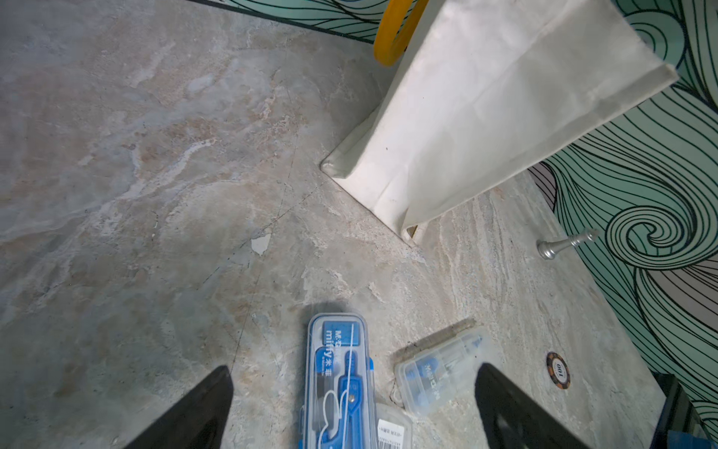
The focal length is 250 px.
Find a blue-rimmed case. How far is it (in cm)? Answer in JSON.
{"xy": [340, 365], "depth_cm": 19.6}
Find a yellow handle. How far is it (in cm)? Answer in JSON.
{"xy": [390, 47], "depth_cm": 25.2}
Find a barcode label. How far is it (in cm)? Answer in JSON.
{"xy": [390, 432], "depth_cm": 19.8}
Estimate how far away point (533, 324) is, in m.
0.348
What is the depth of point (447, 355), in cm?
24.8
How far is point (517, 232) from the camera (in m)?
0.421
